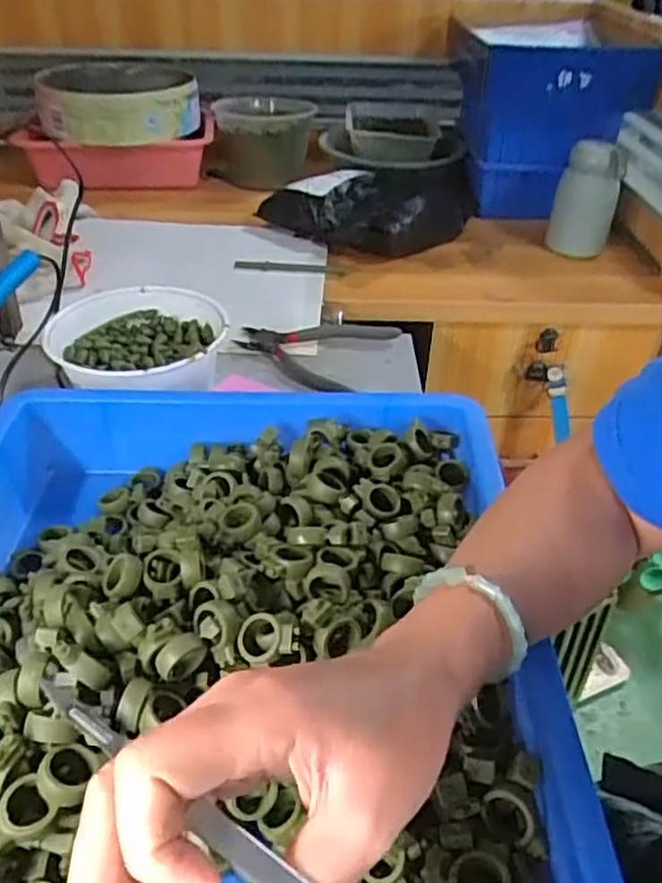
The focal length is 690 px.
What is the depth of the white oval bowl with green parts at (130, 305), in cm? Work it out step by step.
Edges: (42, 334), (227, 334)
Actual span: about 18.2 cm
Span in the image = 227 - 42 = 185 px
Depth = focal length * actual span / span in the image = 690 * 18.2 / 185 = 67.9 cm
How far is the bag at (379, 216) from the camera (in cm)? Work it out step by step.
Edges: (258, 216), (470, 185)
Actual span: about 31.9 cm
Span in the image = sqrt((470 - 258)^2 + (216 - 185)^2) = 214 px
Depth = focal length * actual span / span in the image = 690 * 31.9 / 214 = 102.9 cm
